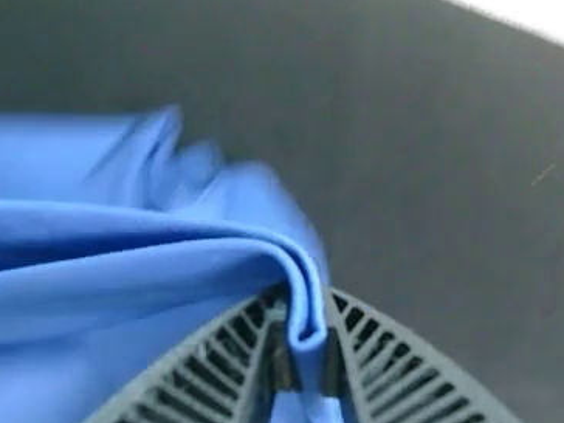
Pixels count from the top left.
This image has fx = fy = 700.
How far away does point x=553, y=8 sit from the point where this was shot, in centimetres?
52.2 cm
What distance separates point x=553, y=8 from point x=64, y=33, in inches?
14.0 in
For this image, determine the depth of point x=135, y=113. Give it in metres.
0.376 m
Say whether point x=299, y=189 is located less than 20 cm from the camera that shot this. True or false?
False
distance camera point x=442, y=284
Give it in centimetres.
39.1 cm
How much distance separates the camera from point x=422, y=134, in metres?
0.440 m
